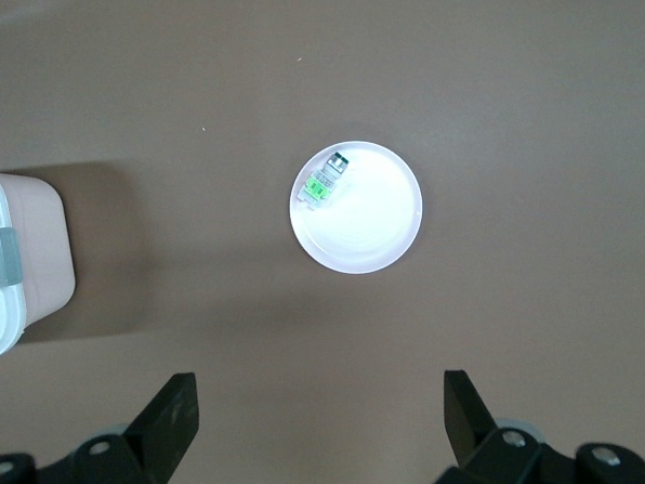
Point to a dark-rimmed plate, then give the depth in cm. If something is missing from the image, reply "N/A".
N/A

